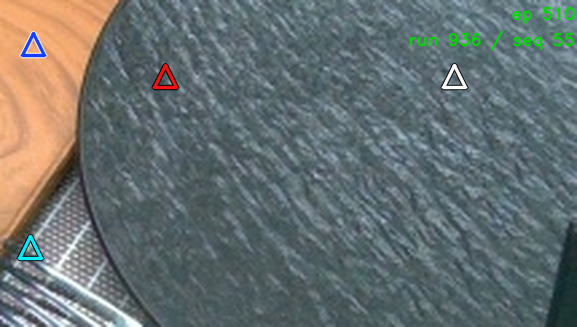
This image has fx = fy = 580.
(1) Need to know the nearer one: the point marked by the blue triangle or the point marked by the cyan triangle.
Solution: That would be the point marked by the cyan triangle.
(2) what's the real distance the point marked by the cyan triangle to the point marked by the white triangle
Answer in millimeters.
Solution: About 150mm, straight-line.
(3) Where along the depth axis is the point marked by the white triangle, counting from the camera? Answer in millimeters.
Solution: Around 203mm.
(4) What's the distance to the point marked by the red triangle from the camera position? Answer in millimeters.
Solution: Somewhere near 194mm.
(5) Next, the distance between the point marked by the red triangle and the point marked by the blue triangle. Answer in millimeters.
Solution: That's roughly 64mm.
